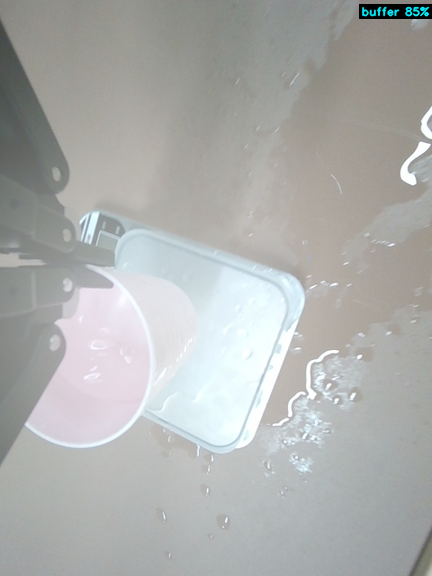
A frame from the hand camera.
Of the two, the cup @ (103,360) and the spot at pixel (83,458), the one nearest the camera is the cup @ (103,360).
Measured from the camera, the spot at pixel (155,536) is 32.6 centimetres away.
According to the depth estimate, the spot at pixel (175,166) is 29.6 centimetres from the camera.
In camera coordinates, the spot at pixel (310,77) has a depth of 26.1 centimetres.
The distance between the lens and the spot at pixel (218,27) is 27.8 centimetres.
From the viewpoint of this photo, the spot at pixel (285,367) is 28.1 centimetres away.
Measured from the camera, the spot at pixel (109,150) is 31.3 centimetres away.
